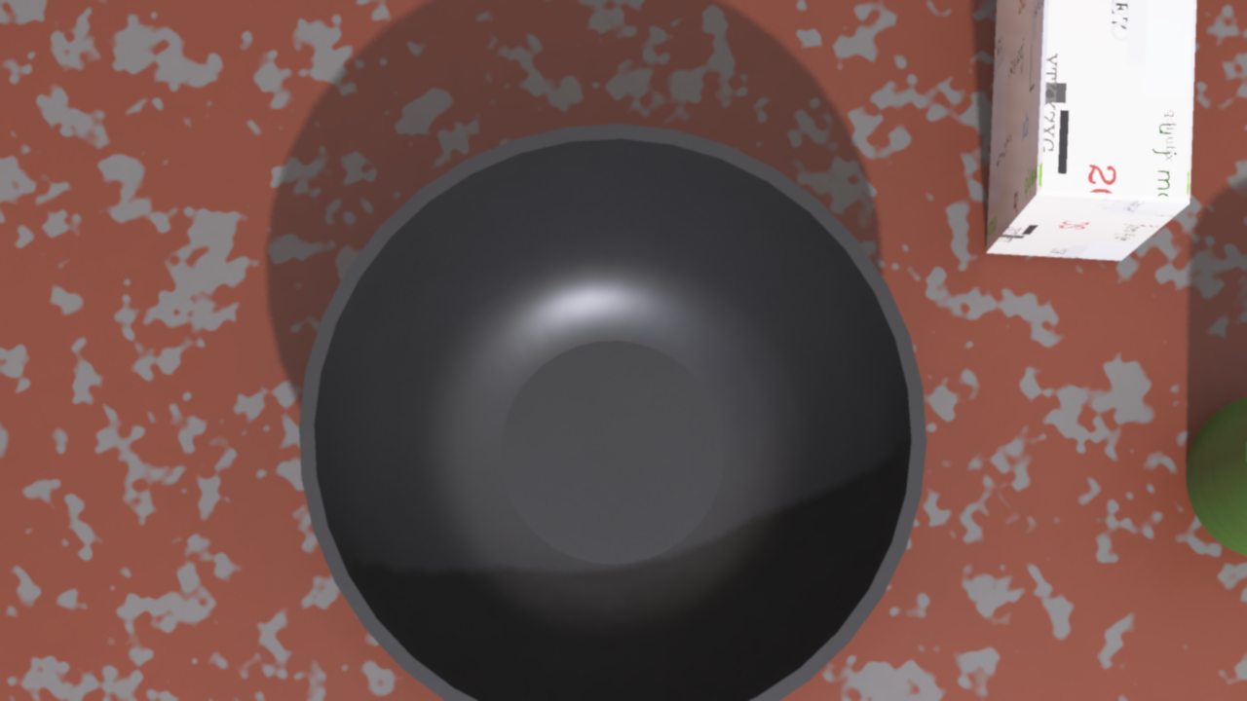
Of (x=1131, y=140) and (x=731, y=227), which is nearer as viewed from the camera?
(x=1131, y=140)

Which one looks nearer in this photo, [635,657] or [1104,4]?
[1104,4]

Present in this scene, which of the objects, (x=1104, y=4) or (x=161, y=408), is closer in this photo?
(x=1104, y=4)

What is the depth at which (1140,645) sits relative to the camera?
60.1 centimetres

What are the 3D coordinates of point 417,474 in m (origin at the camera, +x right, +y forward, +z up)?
(-0.043, 0.592, -0.026)

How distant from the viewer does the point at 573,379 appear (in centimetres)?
60.3

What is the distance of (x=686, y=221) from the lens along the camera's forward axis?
1.932ft

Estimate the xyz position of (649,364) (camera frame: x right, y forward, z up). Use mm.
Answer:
(5, 604, -3)

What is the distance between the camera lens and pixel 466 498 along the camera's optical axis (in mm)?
599

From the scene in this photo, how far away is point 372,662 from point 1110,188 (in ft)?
0.61

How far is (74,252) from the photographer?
0.61 meters

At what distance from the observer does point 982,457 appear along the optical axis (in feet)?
1.99

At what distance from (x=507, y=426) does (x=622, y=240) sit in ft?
0.15

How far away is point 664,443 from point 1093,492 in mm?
92

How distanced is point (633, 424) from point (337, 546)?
7.9 centimetres

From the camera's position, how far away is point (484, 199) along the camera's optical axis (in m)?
0.58

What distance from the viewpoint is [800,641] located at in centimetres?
56.6

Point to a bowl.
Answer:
[613, 425]
